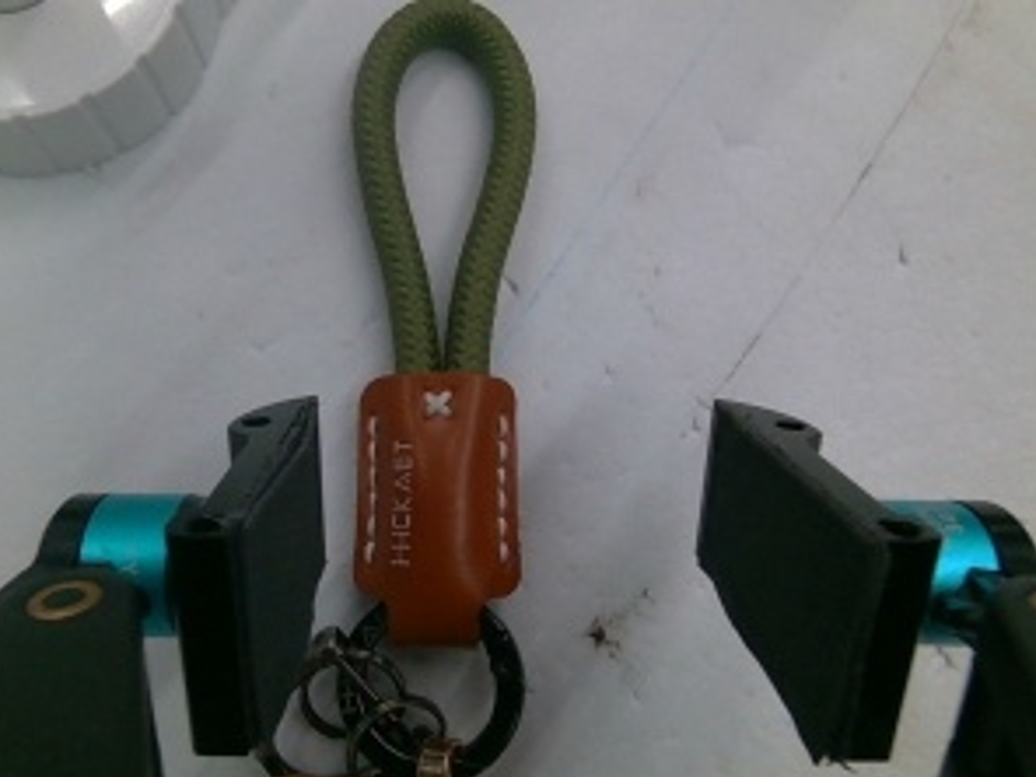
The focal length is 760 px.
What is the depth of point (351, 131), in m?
0.125
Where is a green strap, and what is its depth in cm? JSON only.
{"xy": [421, 36], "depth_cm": 12.6}
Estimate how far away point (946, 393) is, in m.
0.132
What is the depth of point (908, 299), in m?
0.134
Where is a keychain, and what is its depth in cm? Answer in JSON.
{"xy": [439, 565], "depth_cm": 10.9}
